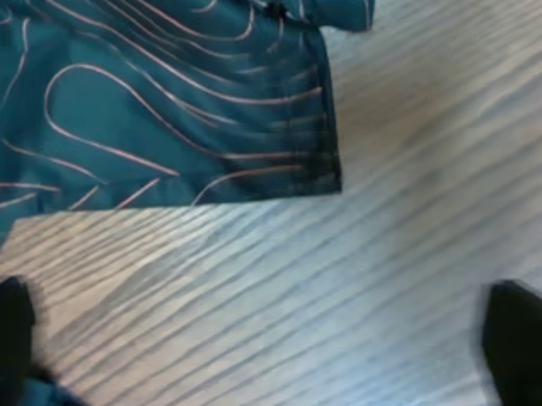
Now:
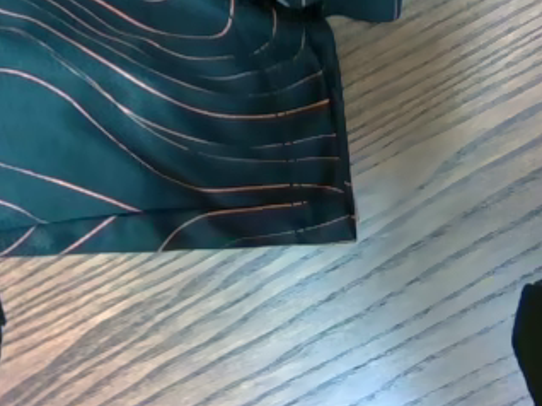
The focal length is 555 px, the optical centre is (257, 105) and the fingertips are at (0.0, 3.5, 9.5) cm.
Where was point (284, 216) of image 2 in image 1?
[287, 175]
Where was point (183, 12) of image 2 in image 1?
[217, 20]
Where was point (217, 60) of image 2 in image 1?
[240, 57]
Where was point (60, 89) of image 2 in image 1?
[123, 81]
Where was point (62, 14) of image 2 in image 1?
[130, 23]
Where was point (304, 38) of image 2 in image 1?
[301, 40]
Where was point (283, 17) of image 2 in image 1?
[288, 26]
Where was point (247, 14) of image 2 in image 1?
[263, 22]
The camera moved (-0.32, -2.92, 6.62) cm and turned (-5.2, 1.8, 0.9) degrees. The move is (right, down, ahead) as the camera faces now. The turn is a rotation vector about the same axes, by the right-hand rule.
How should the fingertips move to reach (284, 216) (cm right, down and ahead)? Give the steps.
Match in image 1: (287, 175)
Lens distortion: small
Without the rotation = (287, 175) rotated by (5.2, -1.8, -0.9) degrees = (270, 124)
Shift in y = 124 - 216 = -92 px
Pixels from centre = 124 - 105 = 19 px
Depth = (focal length × move down - pixels from centre × move ahead) / shift = (555 × (-2.92) - 19 × 6.62) / (-92) = (-1620.6 - 125.78) / (-92) = -1746.38 / (-92) = 19.0 cm
Right of the camera = (x - centre x) × depth / focal length = (284 - 257) × 19.0 / 555 = 0.9 cm
Down from the camera = (y - centre y) × depth / focal length = (216 - 105) × 19.0 / 555 = 3.8 cm
Offset = (right, down, depth) - fingertips = (0.9, 3.8, 19.0) - (0.0, 3.5, 9.5) = (0.9, 0.3, 9.5) cm
Is that point where the fingertips would close? no
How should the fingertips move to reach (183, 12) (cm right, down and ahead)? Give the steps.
Match in image 1: (217, 20)
Lens distortion: small
Without the rotation = (217, 20) rotated by (5.2, -1.8, -0.9) degrees = (197, -32)
Shift in y = -32 - 12 = -44 px
Pixels from centre = -32 - 105 = -137 px
Depth = (focal length × move down - pixels from centre × move ahead) / shift = (555 × (-2.92) - (-137) × 6.62) / (-44) = (-1620.6 - (-906.94)) / (-44) = -713.66 / (-44) = 16.2 cm
Right of the camera = (x - centre x) × depth / focal length = (183 - 257) × 16.2 / 555 = -2.2 cm
Down from the camera = (y - centre y) × depth / focal length = (12 - 105) × 16.2 / 555 = -2.7 cm
Offset = (right, down, depth) - fingertips = (-2.2, -2.7, 16.2) - (0.0, 3.5, 9.5) = (-2.2, -6.2, 6.7) cm
Is that point where the fingertips would close? no
